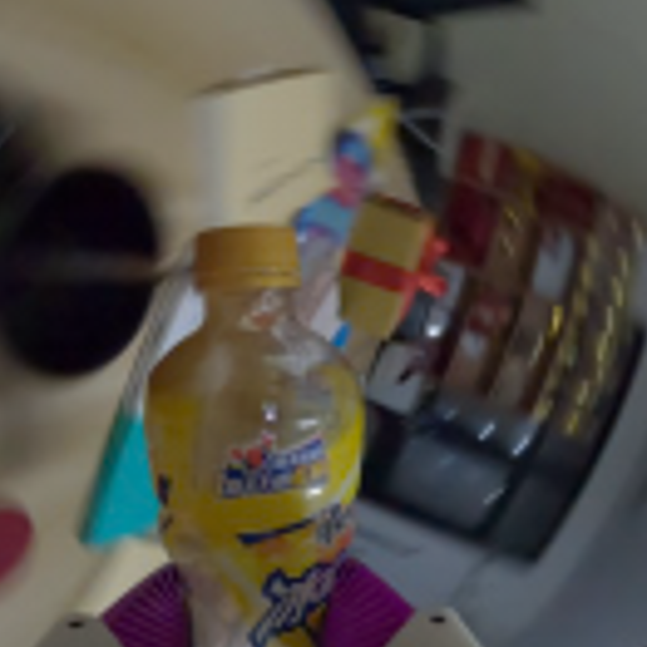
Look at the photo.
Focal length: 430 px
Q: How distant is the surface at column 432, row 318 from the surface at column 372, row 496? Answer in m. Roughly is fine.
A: 1.65
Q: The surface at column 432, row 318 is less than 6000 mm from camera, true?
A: yep
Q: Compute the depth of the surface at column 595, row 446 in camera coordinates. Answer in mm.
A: 2982
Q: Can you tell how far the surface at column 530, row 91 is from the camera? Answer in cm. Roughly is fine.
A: 190
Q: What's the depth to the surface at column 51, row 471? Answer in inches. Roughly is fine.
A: 9
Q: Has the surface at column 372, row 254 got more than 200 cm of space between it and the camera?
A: nope
